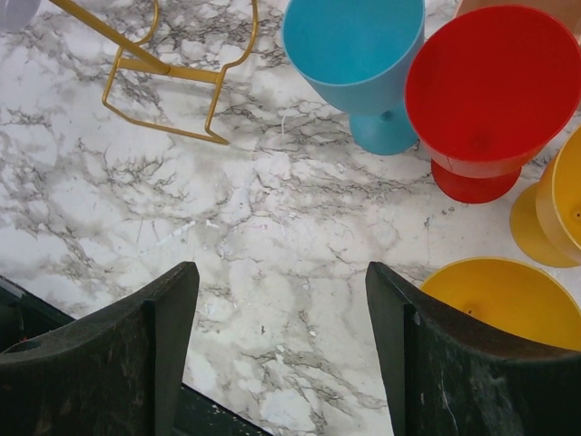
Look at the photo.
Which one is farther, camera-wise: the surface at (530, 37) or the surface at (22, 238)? surface at (22, 238)
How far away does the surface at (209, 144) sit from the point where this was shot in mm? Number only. 455
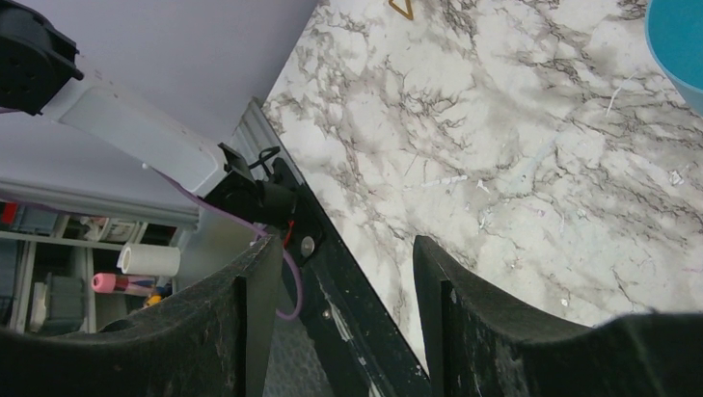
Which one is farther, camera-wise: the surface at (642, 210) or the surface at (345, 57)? surface at (345, 57)
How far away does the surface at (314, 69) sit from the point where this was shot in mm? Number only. 684
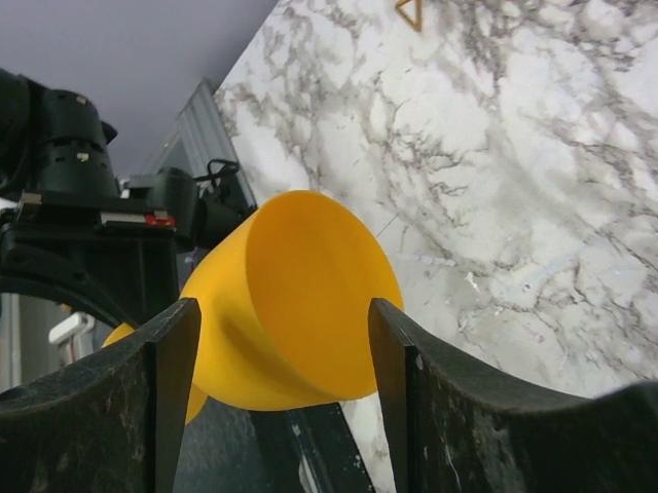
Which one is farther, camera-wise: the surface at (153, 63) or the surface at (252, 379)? surface at (153, 63)
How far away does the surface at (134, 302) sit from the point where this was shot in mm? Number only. 274
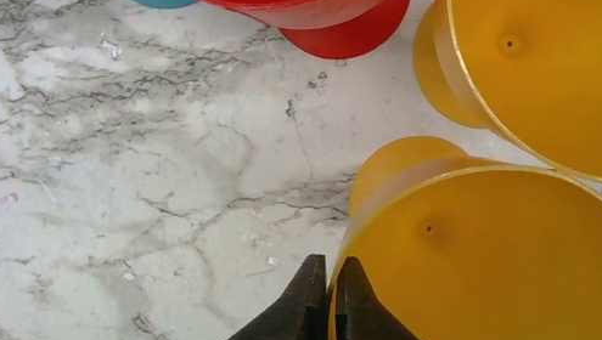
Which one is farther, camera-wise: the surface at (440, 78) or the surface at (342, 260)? surface at (440, 78)
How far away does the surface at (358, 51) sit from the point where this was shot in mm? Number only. 273
